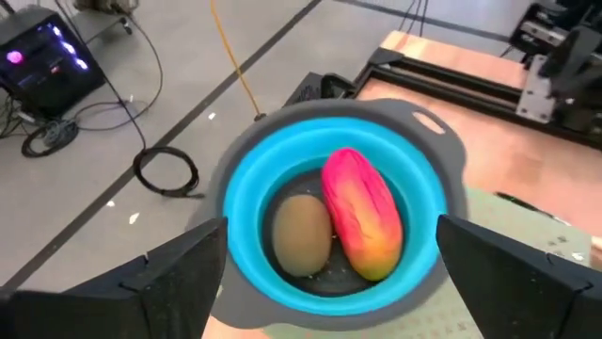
(1) How wide must the gripper open to fit around the kiwi? No need to be exact.
Solution: about 50 millimetres
(2) Tell me the distance from the viewpoint to the kiwi. No need to be exact.
Solution: about 250 millimetres
